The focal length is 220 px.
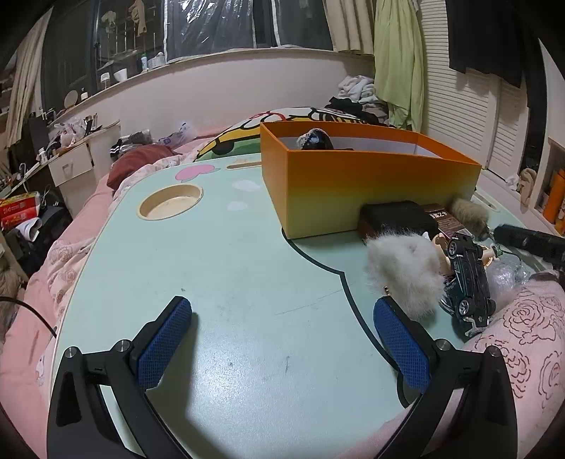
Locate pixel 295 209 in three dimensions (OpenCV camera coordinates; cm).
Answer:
(1.1, -1.9, 14.9)

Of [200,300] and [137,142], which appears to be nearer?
[200,300]

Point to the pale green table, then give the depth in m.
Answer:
[230,268], 0.141 m

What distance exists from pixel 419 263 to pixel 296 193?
0.088m

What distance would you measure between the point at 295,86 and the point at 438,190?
1.356 metres

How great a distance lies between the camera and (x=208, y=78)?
40.09 inches

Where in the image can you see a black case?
(396, 217)

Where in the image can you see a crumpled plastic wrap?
(509, 279)

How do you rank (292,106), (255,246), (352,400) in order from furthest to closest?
(292,106)
(255,246)
(352,400)

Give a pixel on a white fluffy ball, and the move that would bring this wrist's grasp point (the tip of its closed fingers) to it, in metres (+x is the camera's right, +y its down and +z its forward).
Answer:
(403,272), offset (0.068, -0.015, -0.025)

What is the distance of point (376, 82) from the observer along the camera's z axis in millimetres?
941

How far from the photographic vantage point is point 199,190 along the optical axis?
8.99 inches

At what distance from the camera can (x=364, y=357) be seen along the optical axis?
91 millimetres

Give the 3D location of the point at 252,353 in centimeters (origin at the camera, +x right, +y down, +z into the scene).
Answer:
(-1.3, 5.8, 9.7)

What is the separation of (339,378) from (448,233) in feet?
0.455

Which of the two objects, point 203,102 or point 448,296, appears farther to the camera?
point 203,102

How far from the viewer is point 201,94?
106.8cm

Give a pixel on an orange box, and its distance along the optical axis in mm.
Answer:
[367, 184], 146 mm

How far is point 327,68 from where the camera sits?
110.0 centimetres

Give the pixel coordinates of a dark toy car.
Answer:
(471, 282)

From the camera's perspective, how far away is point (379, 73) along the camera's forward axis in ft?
2.914

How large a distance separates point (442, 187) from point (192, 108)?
4.560 feet

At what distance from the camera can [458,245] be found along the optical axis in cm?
10.7
